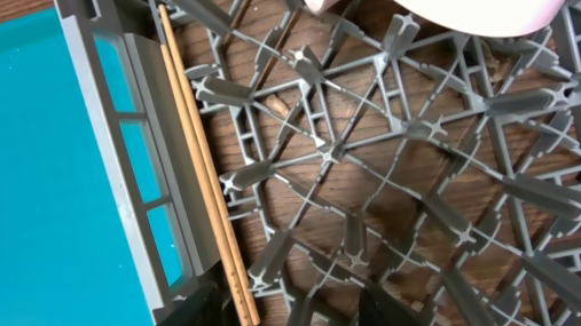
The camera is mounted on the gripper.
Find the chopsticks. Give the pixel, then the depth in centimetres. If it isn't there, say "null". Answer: [204, 175], 26.0 cm
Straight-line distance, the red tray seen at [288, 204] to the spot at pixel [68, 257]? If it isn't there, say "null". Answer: null
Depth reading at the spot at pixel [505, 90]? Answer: about 23.9 cm
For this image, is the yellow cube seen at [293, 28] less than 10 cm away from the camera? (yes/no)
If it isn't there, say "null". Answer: null
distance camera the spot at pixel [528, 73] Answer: about 24.4 cm
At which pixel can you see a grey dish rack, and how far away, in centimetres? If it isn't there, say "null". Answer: [406, 180], 26.5 cm
